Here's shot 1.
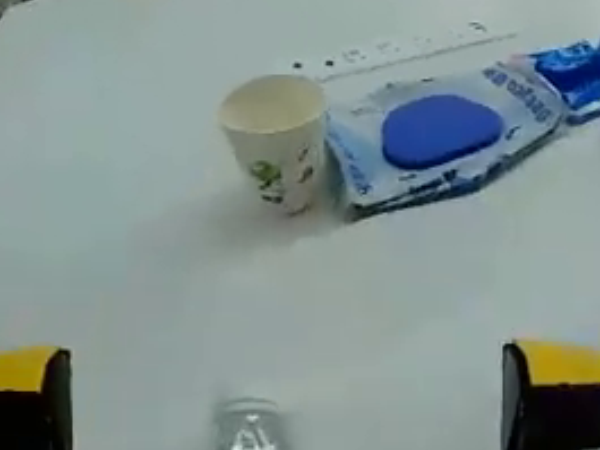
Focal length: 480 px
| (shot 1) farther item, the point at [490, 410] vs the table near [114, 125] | The table near [114, 125] |
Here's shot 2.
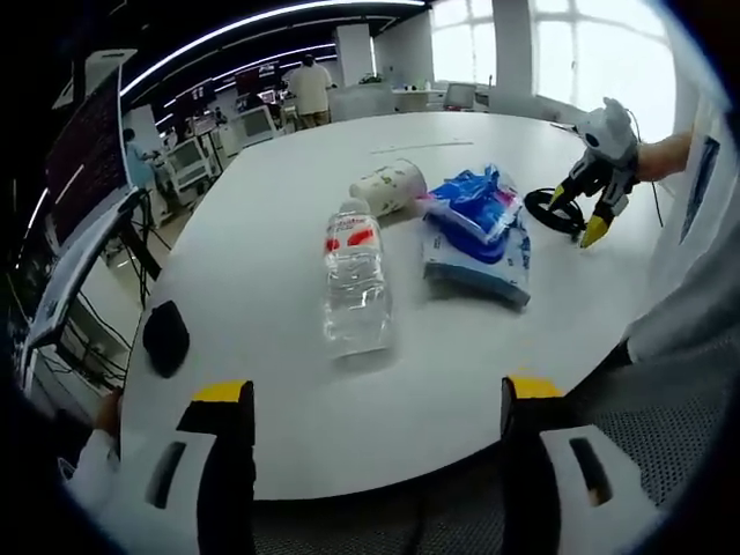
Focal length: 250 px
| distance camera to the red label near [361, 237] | 20.5cm |
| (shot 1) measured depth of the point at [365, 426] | 23.8cm |
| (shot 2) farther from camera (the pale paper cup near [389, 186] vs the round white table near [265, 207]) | The round white table |
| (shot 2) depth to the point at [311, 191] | 40.7cm |
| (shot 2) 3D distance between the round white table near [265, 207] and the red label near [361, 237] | 27.6cm |
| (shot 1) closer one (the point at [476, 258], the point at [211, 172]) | The point at [476, 258] |
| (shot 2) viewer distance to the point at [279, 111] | 201.4cm |
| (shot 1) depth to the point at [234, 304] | 29.9cm |
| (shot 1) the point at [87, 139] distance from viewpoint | 43.7cm |
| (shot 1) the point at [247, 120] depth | 31.7cm |
